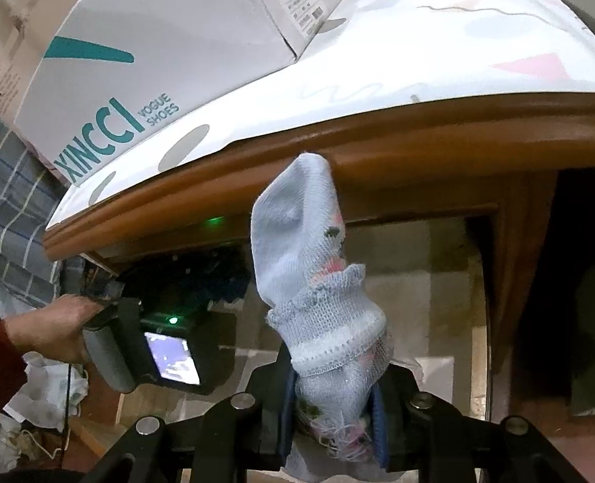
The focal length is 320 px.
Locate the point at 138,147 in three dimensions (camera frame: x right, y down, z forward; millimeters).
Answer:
(-117, -69, 205)

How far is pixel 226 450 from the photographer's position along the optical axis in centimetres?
6.0

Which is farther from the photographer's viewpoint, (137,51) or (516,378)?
(516,378)

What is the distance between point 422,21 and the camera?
0.12 metres

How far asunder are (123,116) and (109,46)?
0.06 metres

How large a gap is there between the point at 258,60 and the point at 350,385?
155 mm

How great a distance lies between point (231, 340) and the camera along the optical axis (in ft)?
1.16

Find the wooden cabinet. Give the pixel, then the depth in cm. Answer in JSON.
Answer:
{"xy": [437, 137], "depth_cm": 8.4}

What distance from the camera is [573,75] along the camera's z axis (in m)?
0.06

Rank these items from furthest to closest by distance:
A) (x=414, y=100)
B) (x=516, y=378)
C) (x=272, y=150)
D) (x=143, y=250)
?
(x=516, y=378) > (x=143, y=250) > (x=272, y=150) > (x=414, y=100)

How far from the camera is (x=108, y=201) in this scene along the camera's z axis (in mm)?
175

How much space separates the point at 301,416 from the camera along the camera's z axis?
90 mm

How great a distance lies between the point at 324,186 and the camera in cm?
9.9

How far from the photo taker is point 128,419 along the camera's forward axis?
29.0 centimetres

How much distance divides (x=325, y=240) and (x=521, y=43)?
0.334 ft

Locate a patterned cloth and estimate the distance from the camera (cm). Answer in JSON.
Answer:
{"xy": [437, 39], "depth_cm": 9.9}

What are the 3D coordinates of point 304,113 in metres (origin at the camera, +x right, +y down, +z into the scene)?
(0.001, -0.043, 0.100)

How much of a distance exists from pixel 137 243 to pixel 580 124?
30.5 cm

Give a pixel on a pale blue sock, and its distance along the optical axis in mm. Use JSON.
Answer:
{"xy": [319, 281], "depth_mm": 93}

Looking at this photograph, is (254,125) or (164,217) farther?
(164,217)
